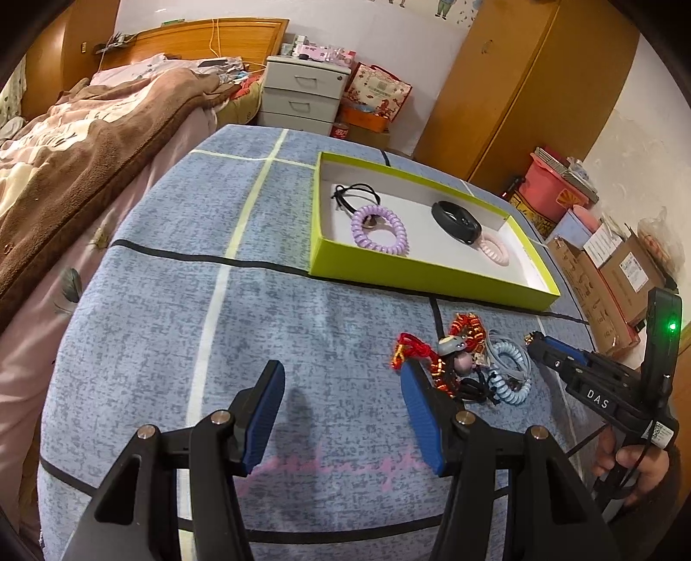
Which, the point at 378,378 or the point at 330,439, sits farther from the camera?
the point at 378,378

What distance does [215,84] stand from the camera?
788 millimetres

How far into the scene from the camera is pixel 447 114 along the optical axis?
3.840ft

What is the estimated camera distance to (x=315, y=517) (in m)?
0.093

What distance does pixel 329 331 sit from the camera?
0.161 m

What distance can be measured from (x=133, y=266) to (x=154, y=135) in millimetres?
493

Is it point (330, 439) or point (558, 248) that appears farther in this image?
point (558, 248)

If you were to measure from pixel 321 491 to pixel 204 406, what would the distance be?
0.233 ft

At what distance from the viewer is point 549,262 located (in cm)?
34.4

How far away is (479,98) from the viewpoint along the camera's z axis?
858 millimetres

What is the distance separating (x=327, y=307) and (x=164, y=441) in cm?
12.5

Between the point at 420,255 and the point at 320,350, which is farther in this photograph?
the point at 420,255

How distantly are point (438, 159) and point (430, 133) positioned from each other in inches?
11.32

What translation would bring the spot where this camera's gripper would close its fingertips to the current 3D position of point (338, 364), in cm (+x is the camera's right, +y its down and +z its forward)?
(-0.2, 0.4, 1.9)

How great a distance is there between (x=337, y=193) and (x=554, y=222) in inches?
45.77

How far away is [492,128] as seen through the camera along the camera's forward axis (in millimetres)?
798

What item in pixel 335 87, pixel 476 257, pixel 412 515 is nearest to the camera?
pixel 412 515

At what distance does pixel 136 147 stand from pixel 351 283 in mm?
551

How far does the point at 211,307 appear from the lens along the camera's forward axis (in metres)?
0.145

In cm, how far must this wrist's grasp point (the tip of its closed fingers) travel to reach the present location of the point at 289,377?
3.0

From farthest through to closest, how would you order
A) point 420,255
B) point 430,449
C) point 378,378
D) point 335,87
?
point 335,87, point 420,255, point 378,378, point 430,449

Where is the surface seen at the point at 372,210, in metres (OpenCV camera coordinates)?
(0.027, -0.076, 0.224)

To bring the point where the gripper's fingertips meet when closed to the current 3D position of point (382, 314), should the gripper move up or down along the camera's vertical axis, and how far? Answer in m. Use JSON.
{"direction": "up", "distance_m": 0.023}

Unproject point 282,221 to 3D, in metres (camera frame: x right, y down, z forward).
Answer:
(-0.049, -0.063, 0.210)

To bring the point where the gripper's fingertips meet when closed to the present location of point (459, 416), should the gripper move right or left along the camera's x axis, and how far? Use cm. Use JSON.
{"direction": "right", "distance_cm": 3.7}

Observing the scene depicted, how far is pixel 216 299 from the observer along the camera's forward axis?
149 mm

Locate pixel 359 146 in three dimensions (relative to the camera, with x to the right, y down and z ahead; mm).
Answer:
(28, -233, 364)
